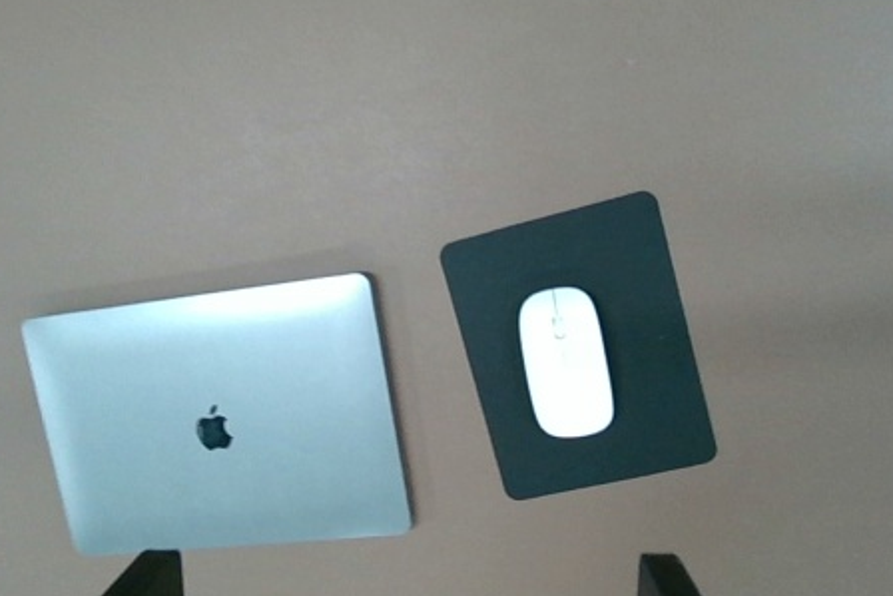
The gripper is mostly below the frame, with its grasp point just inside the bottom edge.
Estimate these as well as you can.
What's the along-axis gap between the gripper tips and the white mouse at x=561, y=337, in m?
Measured along the approach axis, the fingertips are short of the white mouse at x=561, y=337 by 0.401 m.
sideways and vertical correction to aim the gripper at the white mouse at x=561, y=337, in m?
To line the gripper up with the white mouse at x=561, y=337, it should move 0.084 m to the right and 0.001 m up.
